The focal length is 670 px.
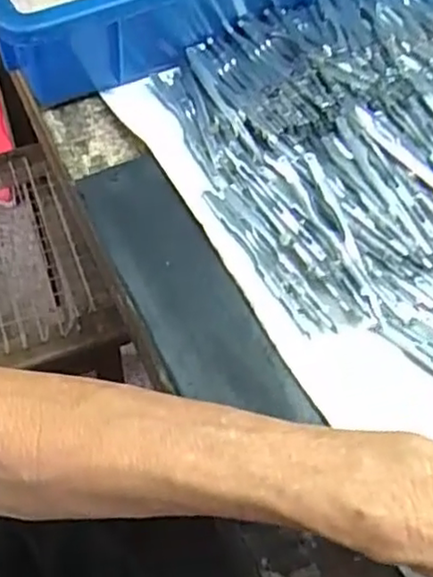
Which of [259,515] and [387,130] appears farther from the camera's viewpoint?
[387,130]

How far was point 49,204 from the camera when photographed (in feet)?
2.085

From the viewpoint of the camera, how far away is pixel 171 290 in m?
0.346

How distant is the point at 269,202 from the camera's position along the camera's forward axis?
1.255 feet

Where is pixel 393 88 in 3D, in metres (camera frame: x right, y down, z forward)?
(0.107, -0.123, 0.421)

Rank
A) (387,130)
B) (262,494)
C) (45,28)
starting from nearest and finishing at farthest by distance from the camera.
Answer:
(262,494) < (45,28) < (387,130)

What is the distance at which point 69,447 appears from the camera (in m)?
0.240

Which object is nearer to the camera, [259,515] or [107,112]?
[259,515]

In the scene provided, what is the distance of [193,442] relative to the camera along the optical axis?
0.810ft

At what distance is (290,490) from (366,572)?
82 millimetres

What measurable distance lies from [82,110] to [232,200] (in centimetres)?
12.8

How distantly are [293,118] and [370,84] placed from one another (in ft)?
0.181

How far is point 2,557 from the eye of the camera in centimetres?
35.6

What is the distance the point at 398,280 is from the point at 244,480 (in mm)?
168

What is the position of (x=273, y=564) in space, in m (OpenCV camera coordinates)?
(0.023, 0.117, 0.288)

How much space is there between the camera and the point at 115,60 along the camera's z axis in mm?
428

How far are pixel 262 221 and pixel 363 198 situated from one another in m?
0.057

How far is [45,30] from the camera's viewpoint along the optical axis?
14.26 inches

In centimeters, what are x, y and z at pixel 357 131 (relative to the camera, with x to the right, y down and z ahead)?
(8.0, -9.1, 39.7)

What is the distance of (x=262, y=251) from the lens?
0.369m

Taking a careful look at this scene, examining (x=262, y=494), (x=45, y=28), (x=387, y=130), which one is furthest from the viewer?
(x=387, y=130)
